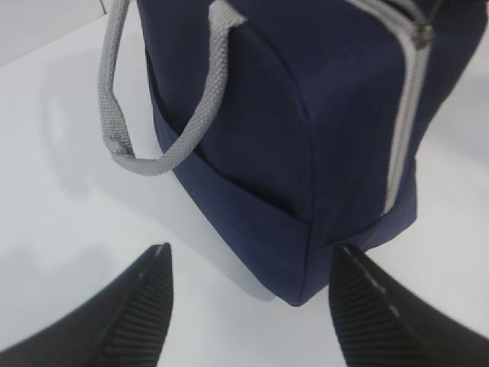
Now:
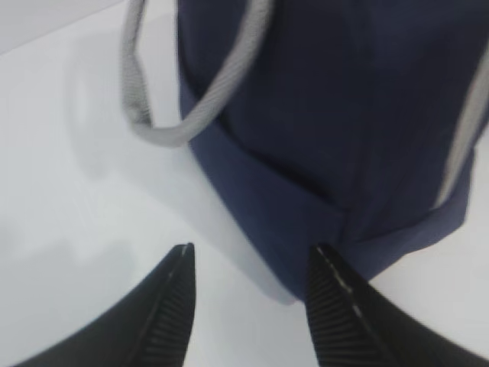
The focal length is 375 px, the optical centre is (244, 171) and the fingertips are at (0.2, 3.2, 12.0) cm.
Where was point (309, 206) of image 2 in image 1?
[279, 222]
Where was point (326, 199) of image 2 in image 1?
[292, 214]
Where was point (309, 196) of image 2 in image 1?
[278, 214]
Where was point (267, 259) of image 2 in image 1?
[245, 263]
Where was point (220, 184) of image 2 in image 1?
[199, 200]
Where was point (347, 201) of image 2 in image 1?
[308, 218]
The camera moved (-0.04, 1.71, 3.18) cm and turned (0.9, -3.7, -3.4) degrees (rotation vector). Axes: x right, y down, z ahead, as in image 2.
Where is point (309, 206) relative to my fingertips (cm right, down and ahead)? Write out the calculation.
Match in image 1: (279, 222)
Lens distortion: small
Without the rotation = (279, 222) rotated by (-0.9, 3.7, 3.4) degrees = (300, 231)
Disparity in y = 231 - 206 = 25 px
Pixels from centre = 231 - 171 = 60 px
Depth = (focal length × move down - pixels from centre × move ahead) / disparity = (375 × 1.71 - 60 × 3.18) / 25 = (641.25 - 190.8) / 25 = 450.45 / 25 = 18.0 cm
Right of the camera = (x - centre x) × depth / focal length = (309 - 244) × 18.0 / 375 = 3.1 cm
Down from the camera = (y - centre y) × depth / focal length = (206 - 171) × 18.0 / 375 = 1.7 cm
From the fingertips = (right, down, depth) - fingertips = (3.1, 1.7, 18.0) - (0.2, 3.2, 12.0) = (2.9, -1.5, 6.0) cm
Between the fingers? no
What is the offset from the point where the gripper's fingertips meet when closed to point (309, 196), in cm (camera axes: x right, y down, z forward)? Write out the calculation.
Match in image 1: (278, 214)
Lens distortion: small
Without the rotation = (278, 214) rotated by (-0.9, 3.7, 3.4) degrees = (300, 223)
Disparity in y = 223 - 196 = 27 px
Pixels from centre = 223 - 171 = 52 px
Depth = (focal length × move down - pixels from centre × move ahead) / disparity = (375 × 1.71 - 52 × 3.18) / 27 = (641.25 - 165.36) / 27 = 475.89 / 27 = 17.6 cm
Right of the camera = (x - centre x) × depth / focal length = (309 - 244) × 17.6 / 375 = 3.1 cm
Down from the camera = (y - centre y) × depth / focal length = (196 - 171) × 17.6 / 375 = 1.2 cm
From the fingertips = (right, down, depth) - fingertips = (3.1, 1.2, 17.6) - (0.2, 3.2, 12.0) = (2.9, -2.0, 5.6) cm
Between the fingers? no
